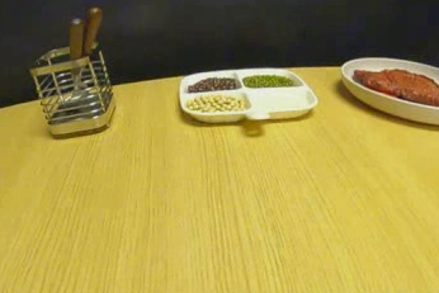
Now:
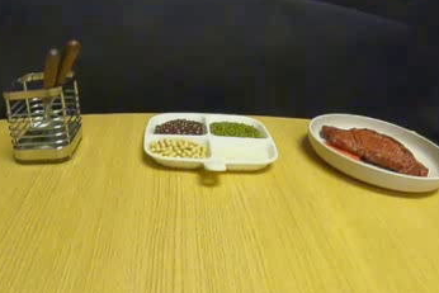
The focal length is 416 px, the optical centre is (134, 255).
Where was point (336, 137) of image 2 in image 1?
[370, 79]
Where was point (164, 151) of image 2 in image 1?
[202, 108]
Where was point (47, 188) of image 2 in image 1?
[90, 158]
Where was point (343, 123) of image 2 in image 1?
[373, 66]
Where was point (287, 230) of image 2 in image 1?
[342, 171]
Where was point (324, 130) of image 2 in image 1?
[356, 73]
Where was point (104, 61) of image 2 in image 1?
[124, 33]
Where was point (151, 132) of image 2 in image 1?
[185, 92]
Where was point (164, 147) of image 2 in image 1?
[201, 104]
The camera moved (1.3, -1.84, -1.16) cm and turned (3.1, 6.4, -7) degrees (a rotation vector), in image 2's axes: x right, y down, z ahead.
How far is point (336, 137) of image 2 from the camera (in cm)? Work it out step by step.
Match in image 1: (370, 79)
Lens distortion: too large to triangulate
Depth by eye ≈ 45.8 cm
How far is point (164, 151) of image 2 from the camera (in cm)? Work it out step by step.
Match in image 1: (202, 108)
Lens distortion: too large to triangulate
Depth by eye ≈ 44.2 cm
